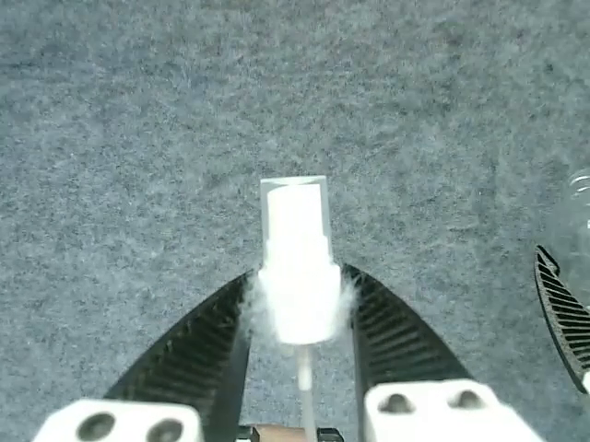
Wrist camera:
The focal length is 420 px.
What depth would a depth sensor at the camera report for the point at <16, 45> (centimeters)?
22.1 centimeters
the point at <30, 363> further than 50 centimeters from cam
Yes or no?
no
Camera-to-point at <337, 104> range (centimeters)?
22.5 centimeters
